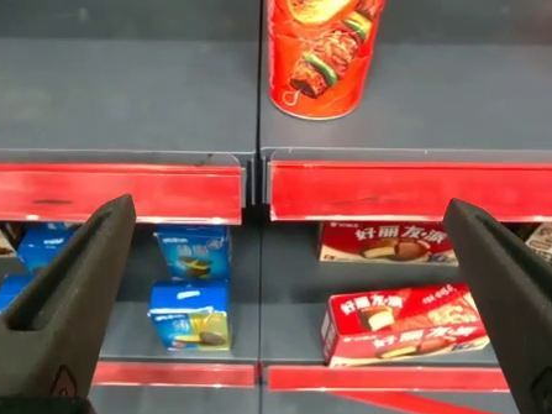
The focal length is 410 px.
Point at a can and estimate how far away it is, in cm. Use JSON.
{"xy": [321, 30], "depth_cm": 22.9}
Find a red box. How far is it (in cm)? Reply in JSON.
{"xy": [411, 321], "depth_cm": 50.3}
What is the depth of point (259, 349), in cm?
59.3
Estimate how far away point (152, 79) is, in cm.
31.0
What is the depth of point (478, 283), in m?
0.107
